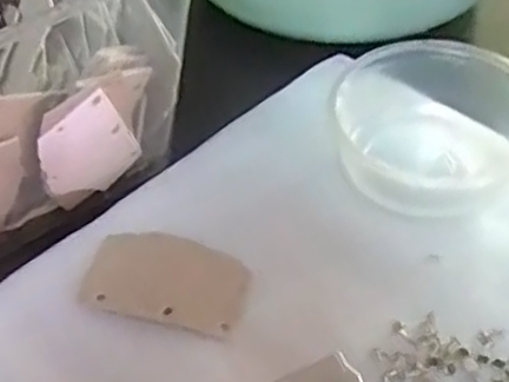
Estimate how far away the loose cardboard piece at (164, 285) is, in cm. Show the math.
Opposite edges: (90, 262), (246, 299)
True size ≈ 8.5 cm
Size in the image = √((246 - 90)² + (299 - 262)²) = 160 px
Focal length ≈ 740 px
Distance from the camera = focal length · true size / size in the image = 740 · 8.5 / 160 = 39.3 cm
